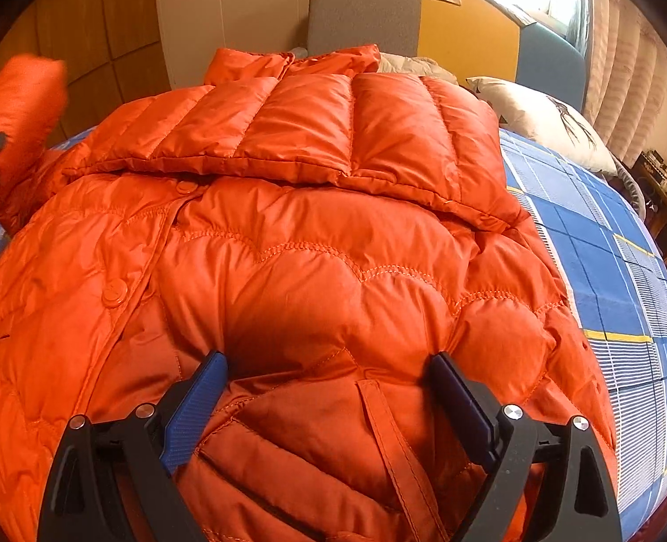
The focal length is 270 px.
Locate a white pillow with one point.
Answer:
(547,120)

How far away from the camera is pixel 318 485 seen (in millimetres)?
74

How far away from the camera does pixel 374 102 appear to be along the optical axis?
0.575 ft

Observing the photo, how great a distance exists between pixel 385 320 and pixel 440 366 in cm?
3.0

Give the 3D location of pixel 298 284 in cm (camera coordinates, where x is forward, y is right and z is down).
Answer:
(11.7, -1.5, 0.6)

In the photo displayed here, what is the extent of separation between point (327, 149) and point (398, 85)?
106 millimetres

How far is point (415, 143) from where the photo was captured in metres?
0.153

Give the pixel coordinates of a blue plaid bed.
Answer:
[605, 271]

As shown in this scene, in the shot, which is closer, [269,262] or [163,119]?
[269,262]

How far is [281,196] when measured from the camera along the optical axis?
0.148m

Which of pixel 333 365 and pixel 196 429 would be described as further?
pixel 333 365

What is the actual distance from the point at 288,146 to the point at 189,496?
0.183 m

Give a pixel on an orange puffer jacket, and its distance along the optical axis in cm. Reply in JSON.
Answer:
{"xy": [321, 235], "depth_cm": 13.4}

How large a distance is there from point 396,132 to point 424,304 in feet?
0.371

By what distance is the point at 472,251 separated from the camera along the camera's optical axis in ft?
0.462

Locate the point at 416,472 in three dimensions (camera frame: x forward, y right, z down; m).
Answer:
(0.076, 0.031, 0.073)

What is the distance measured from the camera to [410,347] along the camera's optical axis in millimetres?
107

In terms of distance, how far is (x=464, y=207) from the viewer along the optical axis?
147 millimetres

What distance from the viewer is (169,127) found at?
0.166m

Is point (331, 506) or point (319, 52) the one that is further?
point (319, 52)
